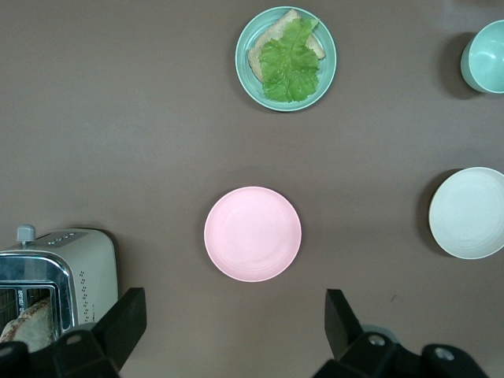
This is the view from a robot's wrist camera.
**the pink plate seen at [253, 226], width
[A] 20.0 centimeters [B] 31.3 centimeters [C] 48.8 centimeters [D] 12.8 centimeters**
A

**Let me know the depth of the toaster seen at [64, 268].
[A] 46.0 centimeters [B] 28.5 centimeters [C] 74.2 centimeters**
A

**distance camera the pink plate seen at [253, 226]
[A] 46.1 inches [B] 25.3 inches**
B

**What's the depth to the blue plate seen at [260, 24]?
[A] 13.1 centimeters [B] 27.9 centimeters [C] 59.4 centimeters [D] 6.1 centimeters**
C

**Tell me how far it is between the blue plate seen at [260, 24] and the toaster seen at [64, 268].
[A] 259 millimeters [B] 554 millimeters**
B

